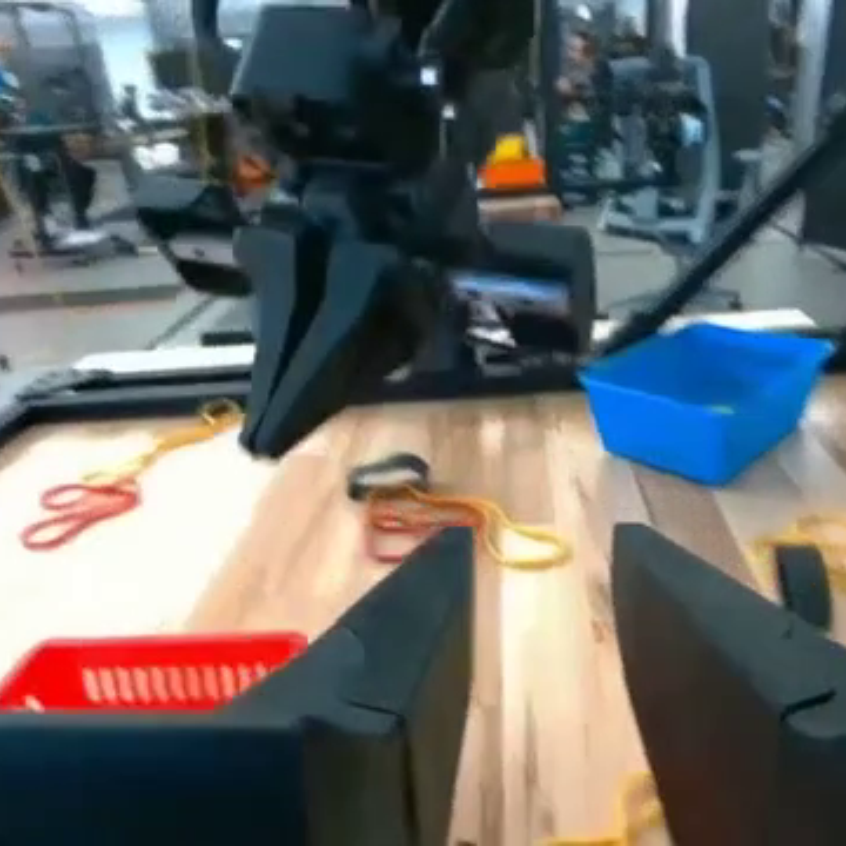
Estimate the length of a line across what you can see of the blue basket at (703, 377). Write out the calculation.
Actual size ≈ 15.4 cm
Opposite edges: (586, 387), (800, 417)
Size in pixels = √((800 − 586)² + (417 − 387)²) = 216 px
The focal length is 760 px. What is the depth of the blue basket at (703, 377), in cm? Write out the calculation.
Distance = focal length × actual size / size in pixels = 760 × 15.4 / 216 = 54.2 cm
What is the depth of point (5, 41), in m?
5.121
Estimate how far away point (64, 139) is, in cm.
528.7
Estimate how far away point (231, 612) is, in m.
0.403
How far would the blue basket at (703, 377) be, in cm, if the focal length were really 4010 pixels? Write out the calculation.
Distance = focal length × actual size / size in pixels = 4010 × 15.4 / 216 = 285.9 cm
